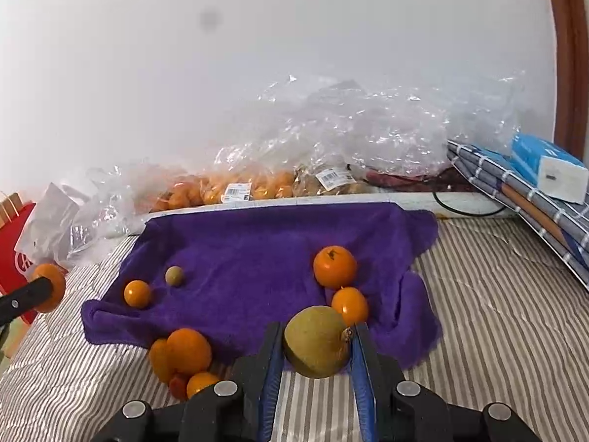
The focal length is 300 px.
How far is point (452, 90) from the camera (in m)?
0.442
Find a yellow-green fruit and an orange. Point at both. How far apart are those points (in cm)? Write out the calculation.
Yellow-green fruit: pixel (317, 337), depth ≈ 10.4 cm
Orange: pixel (334, 264), depth ≈ 28.7 cm
Difference in the image plane ≈ 2.5 cm
Depth difference = 28.7 - 10.4 = 18.3 cm
Distance = √(difference in the image plane² + depth difference²) = √(2.5² + 18.3²) = 18.5 cm
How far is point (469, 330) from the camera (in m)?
0.243
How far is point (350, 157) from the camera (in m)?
0.425
